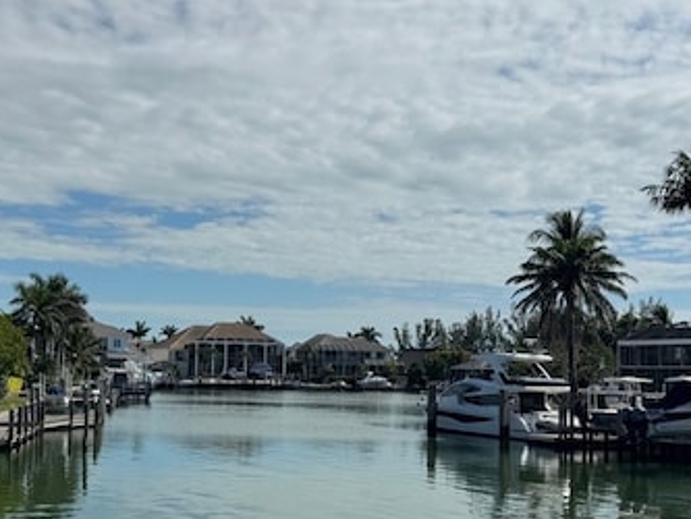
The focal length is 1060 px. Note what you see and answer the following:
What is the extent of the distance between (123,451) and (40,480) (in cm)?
1438

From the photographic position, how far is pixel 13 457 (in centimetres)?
4942

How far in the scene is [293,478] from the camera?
44837 millimetres

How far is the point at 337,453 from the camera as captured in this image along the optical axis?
58.5 metres

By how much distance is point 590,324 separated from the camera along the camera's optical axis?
77.8m

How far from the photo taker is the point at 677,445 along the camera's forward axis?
54.3 m

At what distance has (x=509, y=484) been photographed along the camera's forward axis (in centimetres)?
4557

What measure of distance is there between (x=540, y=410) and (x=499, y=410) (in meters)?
2.76

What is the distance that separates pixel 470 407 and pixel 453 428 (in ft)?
7.32

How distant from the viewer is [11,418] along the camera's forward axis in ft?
179

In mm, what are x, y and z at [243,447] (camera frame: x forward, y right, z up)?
(59956, -5792, -10718)

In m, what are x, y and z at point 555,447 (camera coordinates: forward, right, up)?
(59.86, 11.59, -10.48)

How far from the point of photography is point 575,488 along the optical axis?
44.6 meters

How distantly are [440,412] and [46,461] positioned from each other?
105 ft

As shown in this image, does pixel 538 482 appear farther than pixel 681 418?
No

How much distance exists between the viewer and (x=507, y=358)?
2798 inches

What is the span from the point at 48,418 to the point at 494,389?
31.5 meters

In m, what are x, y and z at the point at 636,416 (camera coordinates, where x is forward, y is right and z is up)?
(56.99, 15.17, -8.27)

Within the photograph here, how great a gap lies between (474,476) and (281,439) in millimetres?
21458
